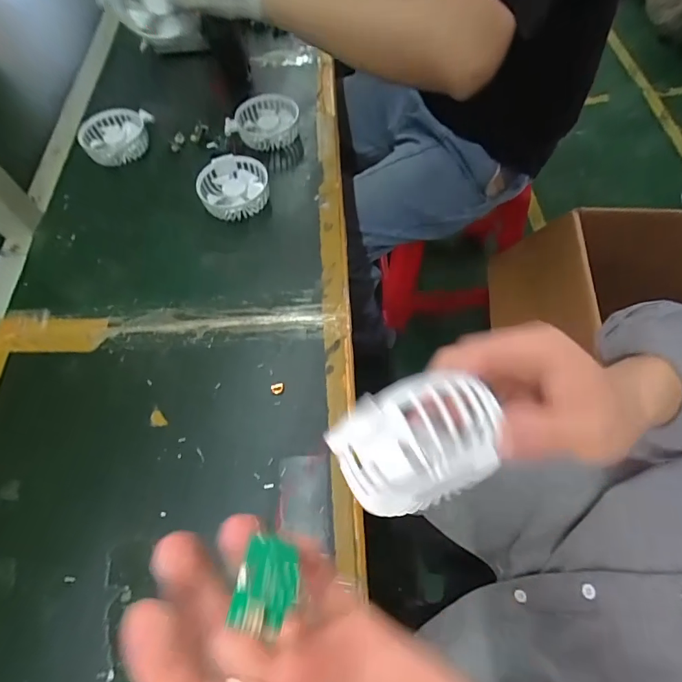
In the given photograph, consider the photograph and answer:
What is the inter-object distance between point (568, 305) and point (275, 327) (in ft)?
2.64

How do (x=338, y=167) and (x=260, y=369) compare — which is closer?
(x=260, y=369)

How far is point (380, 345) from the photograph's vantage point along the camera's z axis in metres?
1.15

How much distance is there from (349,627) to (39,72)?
1.19m

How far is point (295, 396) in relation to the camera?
0.43 m

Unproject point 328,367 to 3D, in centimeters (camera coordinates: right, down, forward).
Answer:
(-1.3, 2.8, 44.2)

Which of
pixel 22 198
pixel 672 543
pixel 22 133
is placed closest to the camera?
pixel 672 543

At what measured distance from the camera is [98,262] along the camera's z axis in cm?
52.5

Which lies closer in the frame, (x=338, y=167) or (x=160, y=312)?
(x=160, y=312)

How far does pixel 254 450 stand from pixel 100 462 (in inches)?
5.82

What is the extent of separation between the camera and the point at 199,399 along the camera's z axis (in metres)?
0.43

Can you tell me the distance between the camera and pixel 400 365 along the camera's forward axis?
119.2 cm

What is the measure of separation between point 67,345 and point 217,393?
182 millimetres

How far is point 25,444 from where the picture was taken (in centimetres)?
40.6

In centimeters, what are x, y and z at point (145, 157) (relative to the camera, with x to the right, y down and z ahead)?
(-28.2, -26.5, 60.7)

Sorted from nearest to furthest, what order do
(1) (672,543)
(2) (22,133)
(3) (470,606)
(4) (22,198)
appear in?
1. (1) (672,543)
2. (3) (470,606)
3. (4) (22,198)
4. (2) (22,133)

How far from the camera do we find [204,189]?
0.55m

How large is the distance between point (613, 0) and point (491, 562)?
0.81 m

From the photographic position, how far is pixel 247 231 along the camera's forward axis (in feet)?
1.77

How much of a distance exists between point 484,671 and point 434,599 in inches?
5.20

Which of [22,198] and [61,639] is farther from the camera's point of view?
[22,198]

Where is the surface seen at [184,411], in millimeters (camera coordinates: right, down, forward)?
(-158, 71, 423)

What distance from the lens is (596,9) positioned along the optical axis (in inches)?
23.85
